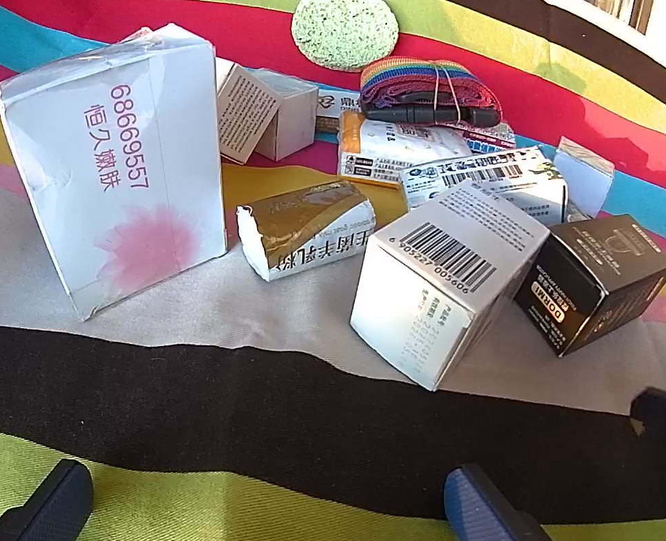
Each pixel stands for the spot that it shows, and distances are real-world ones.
Straight-line distance, the point at (537, 156) to the point at (537, 363): 9.4 centimeters.
The estimated distance from the point at (161, 431) to the point at (107, 50) is 11.9 centimeters.
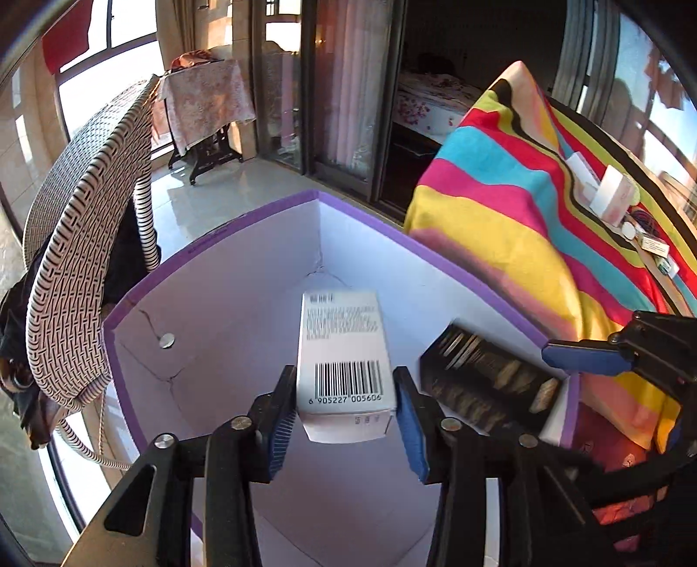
Straight-line distance, the point at (434, 106) to the point at (405, 116): 23.0 centimeters.
The estimated distance from the point at (143, 236) to the point at (409, 139) is 177.2 centimeters.
